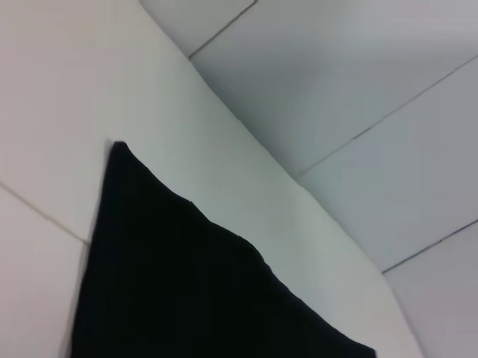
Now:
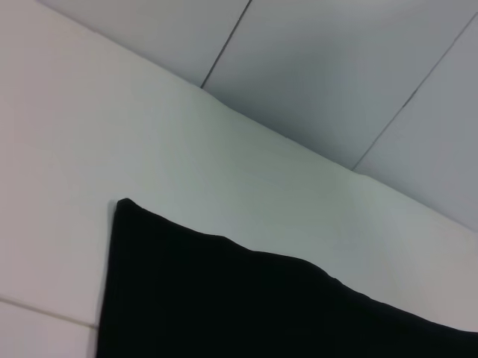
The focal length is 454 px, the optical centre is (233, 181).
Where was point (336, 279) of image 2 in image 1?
[268, 266]
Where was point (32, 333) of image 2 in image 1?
[40, 233]
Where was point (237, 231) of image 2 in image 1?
[202, 201]
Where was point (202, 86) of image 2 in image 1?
[189, 57]
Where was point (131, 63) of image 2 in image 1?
[134, 12]
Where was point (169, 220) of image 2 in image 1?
[152, 173]
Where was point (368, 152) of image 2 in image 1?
[312, 168]
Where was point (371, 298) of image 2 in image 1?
[290, 291]
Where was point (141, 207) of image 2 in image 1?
[133, 154]
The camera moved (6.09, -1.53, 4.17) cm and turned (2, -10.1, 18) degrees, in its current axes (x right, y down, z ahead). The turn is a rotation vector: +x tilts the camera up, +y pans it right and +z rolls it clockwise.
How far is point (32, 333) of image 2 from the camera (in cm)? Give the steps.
In image 1: (40, 233)
Lens distortion: small
With the camera's turn undone = (40, 233) rotated by (-2, 10.1, -18) degrees = (153, 288)
Shift in x = 153 - 32 = 121 px
Pixels from centre = 153 - 233 = -80 px
Depth = (focal length × move right - pixels from centre × move ahead) / shift = (454 × 6.09 - (-80) × 4.17) / 121 = (2764.86 - (-333.6)) / 121 = 3098.46 / 121 = 25.6 cm
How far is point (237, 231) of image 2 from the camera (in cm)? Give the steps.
In image 1: (202, 201)
Lens distortion: small
With the camera's turn undone = (202, 201) rotated by (-2, 10.1, -18) degrees = (291, 213)
Shift in x = 291 - 237 = 54 px
Pixels from centre = 291 - 233 = 58 px
Depth = (focal length × move right - pixels from centre × move ahead) / shift = (454 × 6.09 - 58 × 4.17) / 54 = (2764.86 - 241.86) / 54 = 2523 / 54 = 46.7 cm
